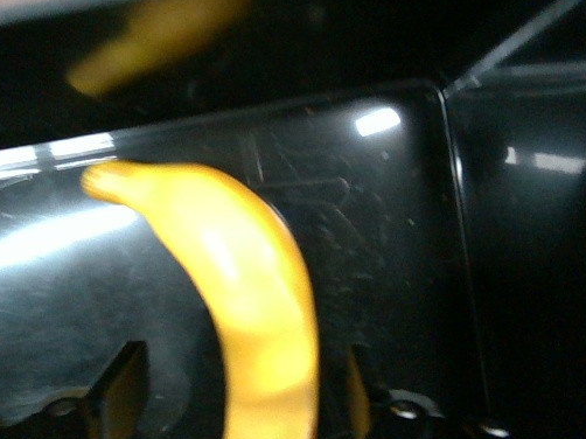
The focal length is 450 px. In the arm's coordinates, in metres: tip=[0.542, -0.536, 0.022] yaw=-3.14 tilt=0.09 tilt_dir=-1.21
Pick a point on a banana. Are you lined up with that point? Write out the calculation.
Banana: pixel (249, 294)
Where the gripper would land: (246, 376)
Error right in the image ≈ 0.003 m
Error up in the image ≈ 0.034 m
Image right, in the arm's axes = (cos(yaw), sin(yaw)) = (cos(-3.14), sin(-3.14)) = (-1.000, -0.002)
Image up, in the arm's axes = (-sin(yaw), cos(yaw)) = (0.002, -1.000)
Move = error right * image right + error up * image up = 0.003 * (-1.000, -0.002) + 0.034 * (0.002, -1.000) = (-0.003, -0.034) m
Goal = tip + move = (0.542, -0.536) + (-0.003, -0.034) = (0.539, -0.570) m
Distance to move = sqrt((-0.003)^2 + (-0.034)^2) = 0.034 m
Lined up (within 0.02 m)? 0.034 >= 0.02, so no
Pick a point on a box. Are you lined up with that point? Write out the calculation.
Box: pixel (389, 224)
Where the gripper would land: (246, 376)
Error right in the image ≈ 0.057 m
Error up in the image ≈ 0.054 m
Image right, in the arm's axes = (cos(yaw), sin(yaw)) = (cos(-3.14), sin(-3.14)) = (-1.000, -0.002)
Image up, in the arm's axes = (-sin(yaw), cos(yaw)) = (0.002, -1.000)
Move = error right * image right + error up * image up = 0.057 * (-1.000, -0.002) + 0.054 * (0.002, -1.000) = (-0.057, -0.054) m
Goal = tip + move = (0.542, -0.536) + (-0.057, -0.054) = (0.485, -0.590) m
Distance to move = sqrt((-0.057)^2 + (-0.054)^2) = 0.079 m
Lined up (within 0.02 m)? 0.079 >= 0.02, so no
